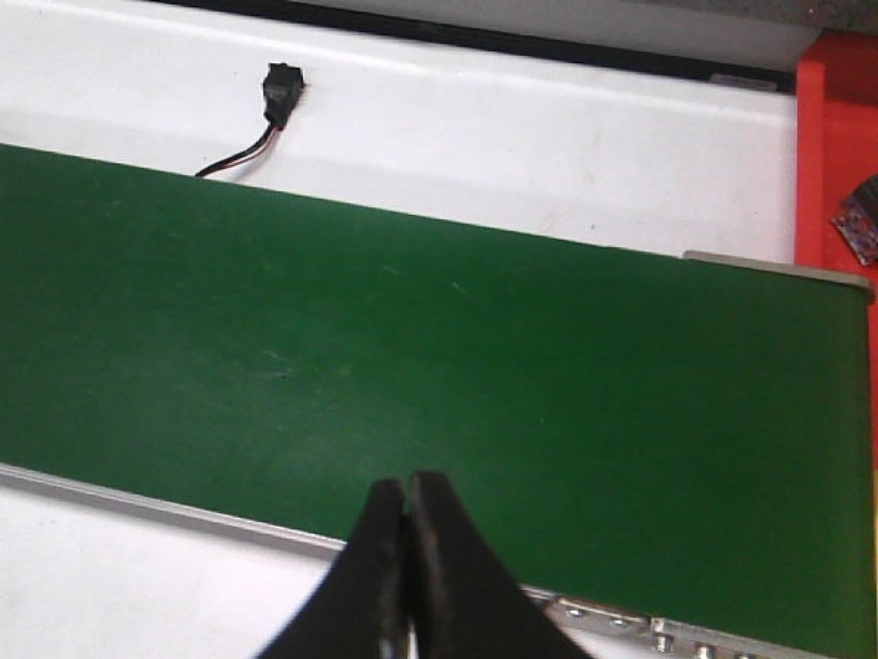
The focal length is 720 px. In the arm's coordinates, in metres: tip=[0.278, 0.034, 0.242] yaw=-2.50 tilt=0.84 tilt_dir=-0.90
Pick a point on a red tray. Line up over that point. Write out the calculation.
Red tray: at (837, 77)
Where the gripper would land: (434, 637)
Offset right in the picture: about 0.238 m
Offset up in the picture: about 0.295 m
Picture right, in the arm's axes = (cos(yaw), sin(yaw)) = (cos(-2.50), sin(-2.50)) = (-0.801, -0.598)
Picture up, in the arm's axes = (-sin(yaw), cos(yaw)) = (0.598, -0.801)
Move = offset right * picture right + offset up * picture up = 0.238 * (-0.801, -0.598) + 0.295 * (0.598, -0.801) = (-0.014, -0.379) m
Goal = tip + move = (0.278, 0.034) + (-0.014, -0.379) = (0.264, -0.345) m
Distance to move = sqrt((-0.014)^2 + (-0.379)^2) = 0.379 m
Already lined up (within 0.02 m)? 0.379 >= 0.02, so no
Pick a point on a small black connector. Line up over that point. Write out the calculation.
Small black connector: at (284, 84)
Where the gripper would land: (434, 637)
Offset right in the picture: about -0.081 m
Offset up in the picture: about 0.314 m
Picture right, in the arm's axes = (cos(yaw), sin(yaw)) = (cos(-2.50), sin(-2.50)) = (-0.801, -0.598)
Picture up, in the arm's axes = (-sin(yaw), cos(yaw)) = (0.598, -0.801)
Move = offset right * picture right + offset up * picture up = -0.081 * (-0.801, -0.598) + 0.314 * (0.598, -0.801) = (0.253, -0.203) m
Goal = tip + move = (0.278, 0.034) + (0.253, -0.203) = (0.531, -0.169) m
Distance to move = sqrt(0.253^2 + (-0.203)^2) = 0.324 m
Already lined up (within 0.02 m)? 0.324 >= 0.02, so no
